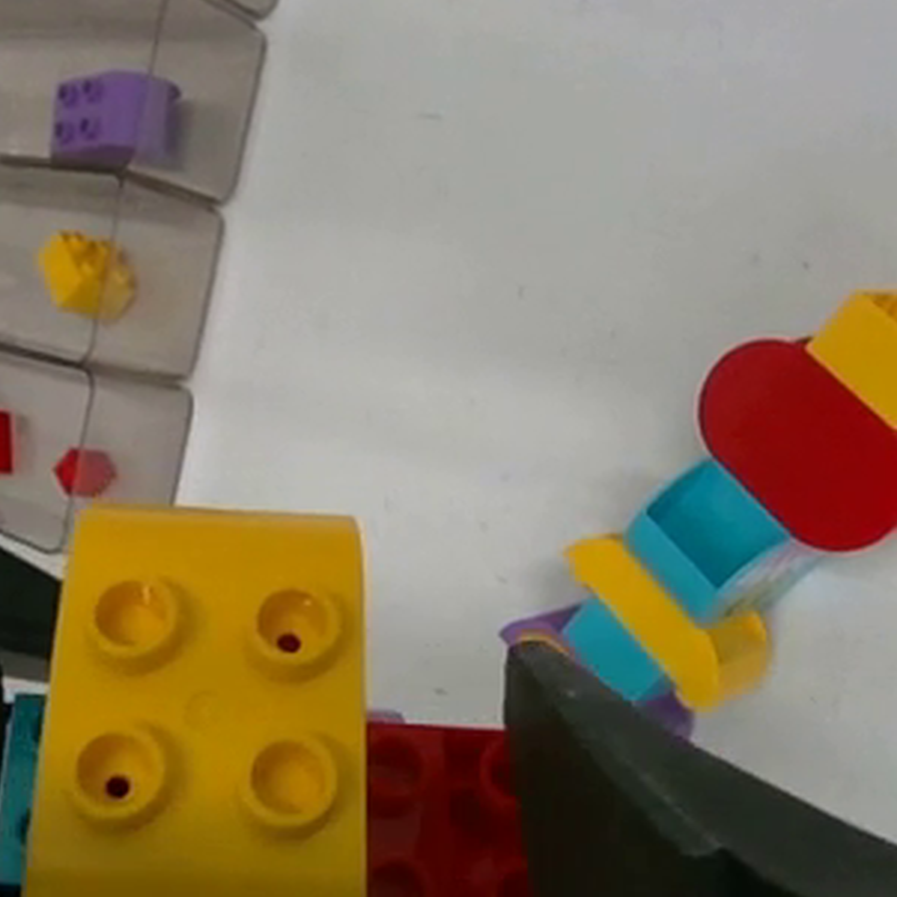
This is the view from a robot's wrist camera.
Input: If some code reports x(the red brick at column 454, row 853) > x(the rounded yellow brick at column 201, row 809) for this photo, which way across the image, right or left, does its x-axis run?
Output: Right
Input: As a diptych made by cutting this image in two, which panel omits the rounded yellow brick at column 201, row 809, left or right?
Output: Right
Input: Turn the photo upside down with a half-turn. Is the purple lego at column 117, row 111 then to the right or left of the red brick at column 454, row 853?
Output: Right
